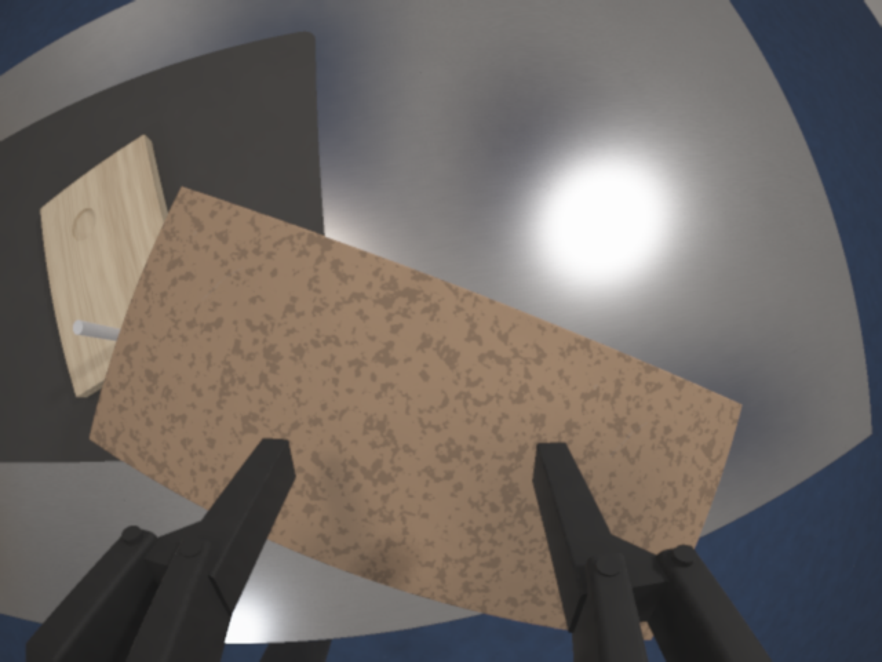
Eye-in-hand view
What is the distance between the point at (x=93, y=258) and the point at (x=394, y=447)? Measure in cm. About 32.3 centimeters.
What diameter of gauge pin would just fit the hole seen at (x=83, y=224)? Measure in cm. About 3.0 centimeters.
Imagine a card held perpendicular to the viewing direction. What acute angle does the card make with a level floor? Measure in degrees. About 8 degrees.
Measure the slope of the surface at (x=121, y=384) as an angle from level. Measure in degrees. About 0 degrees.
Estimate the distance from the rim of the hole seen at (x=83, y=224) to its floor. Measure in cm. About 0.5 centimeters.
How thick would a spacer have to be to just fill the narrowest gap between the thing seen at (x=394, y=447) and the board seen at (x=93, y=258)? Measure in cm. About 4.8 centimeters.
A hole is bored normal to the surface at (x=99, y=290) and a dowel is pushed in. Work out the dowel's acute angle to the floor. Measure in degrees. About 90 degrees.
